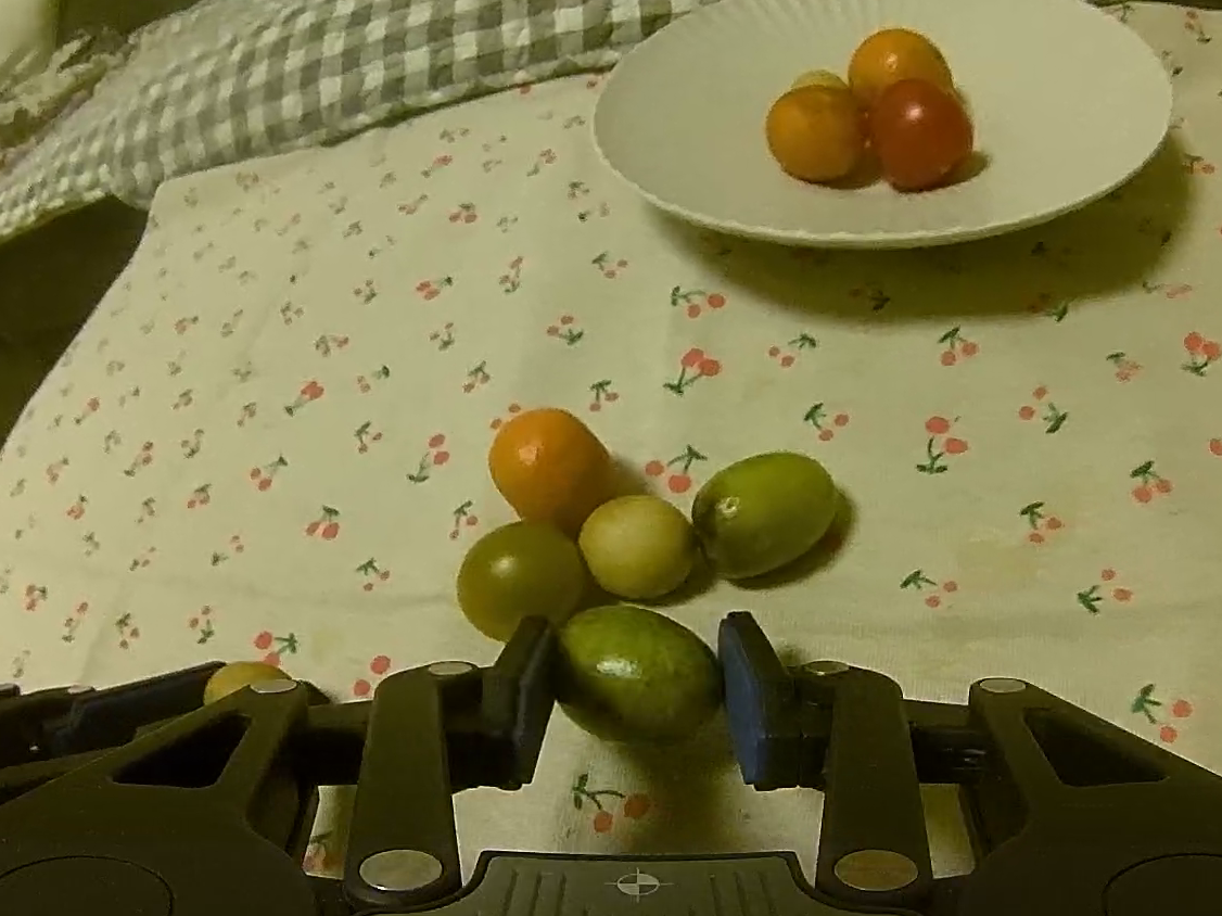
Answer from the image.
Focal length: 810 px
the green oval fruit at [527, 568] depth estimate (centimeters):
17.9
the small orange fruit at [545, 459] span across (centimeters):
3.1
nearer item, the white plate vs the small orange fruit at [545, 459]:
small orange fruit
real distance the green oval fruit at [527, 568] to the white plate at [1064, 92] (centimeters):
25.0
